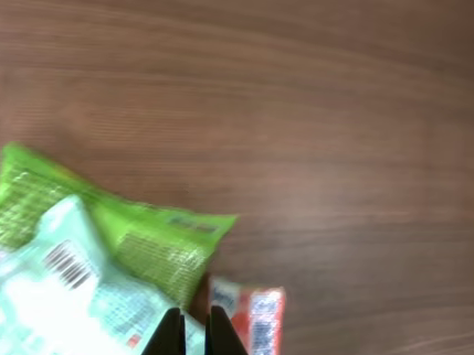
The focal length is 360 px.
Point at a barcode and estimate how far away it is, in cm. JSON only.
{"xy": [65, 260], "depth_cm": 19.3}
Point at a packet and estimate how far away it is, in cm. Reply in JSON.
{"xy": [254, 304], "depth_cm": 21.0}
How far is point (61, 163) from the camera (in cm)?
22.0
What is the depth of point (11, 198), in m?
0.198
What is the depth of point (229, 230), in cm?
26.1
